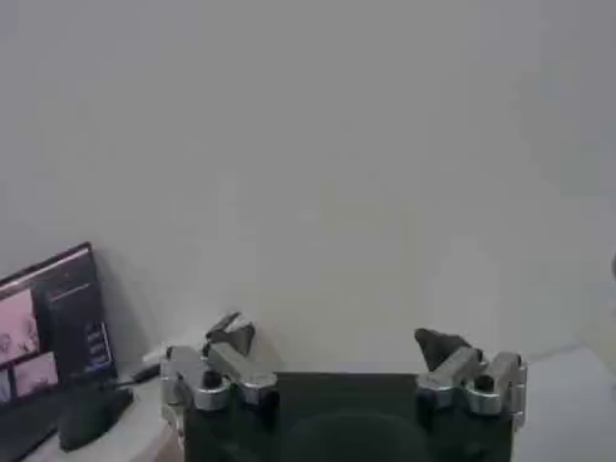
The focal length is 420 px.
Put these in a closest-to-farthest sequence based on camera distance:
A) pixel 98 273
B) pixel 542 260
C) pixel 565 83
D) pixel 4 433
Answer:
pixel 565 83 → pixel 542 260 → pixel 4 433 → pixel 98 273

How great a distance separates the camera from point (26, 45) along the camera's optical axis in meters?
0.775

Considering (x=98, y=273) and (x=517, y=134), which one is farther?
(x=98, y=273)

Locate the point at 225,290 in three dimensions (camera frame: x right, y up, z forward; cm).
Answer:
(-14.9, -10.7, 74.8)

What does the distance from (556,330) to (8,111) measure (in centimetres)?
104.7

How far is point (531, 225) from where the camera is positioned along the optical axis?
0.600 metres

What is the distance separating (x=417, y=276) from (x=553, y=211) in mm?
219

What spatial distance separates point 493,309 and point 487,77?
34.6cm

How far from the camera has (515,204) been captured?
600 mm

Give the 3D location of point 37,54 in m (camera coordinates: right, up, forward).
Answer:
(-0.503, 0.327, 0.773)

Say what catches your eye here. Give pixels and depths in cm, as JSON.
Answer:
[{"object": "laptop", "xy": [31, 340], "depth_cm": 80.9}]

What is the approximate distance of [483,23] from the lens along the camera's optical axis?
566 mm

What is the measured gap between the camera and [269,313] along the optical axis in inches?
28.92

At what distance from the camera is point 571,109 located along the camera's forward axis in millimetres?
556

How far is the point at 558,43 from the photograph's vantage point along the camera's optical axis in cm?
54.5

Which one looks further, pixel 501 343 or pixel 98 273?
pixel 98 273

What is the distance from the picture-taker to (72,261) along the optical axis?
79.3 centimetres

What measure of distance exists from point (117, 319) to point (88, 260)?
0.414ft
